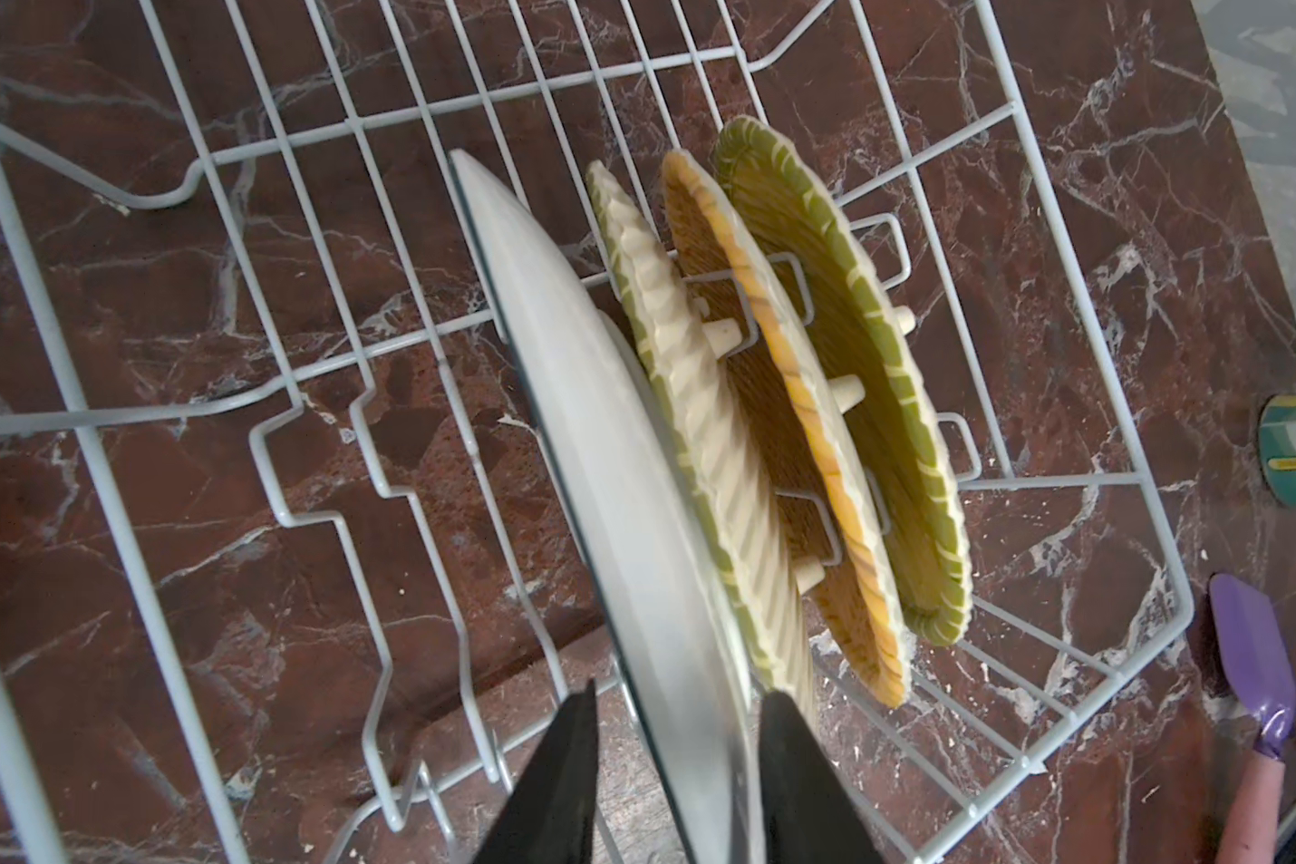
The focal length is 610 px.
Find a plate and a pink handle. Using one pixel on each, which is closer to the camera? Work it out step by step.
Plate: pixel (788, 208), depth ≈ 16.3 cm
Pink handle: pixel (1235, 862), depth ≈ 37.3 cm
Compare the depths: 16.3 < 37.3
Closer to the camera: plate
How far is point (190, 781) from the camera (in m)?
0.215
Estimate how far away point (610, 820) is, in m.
0.263
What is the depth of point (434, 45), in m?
0.271
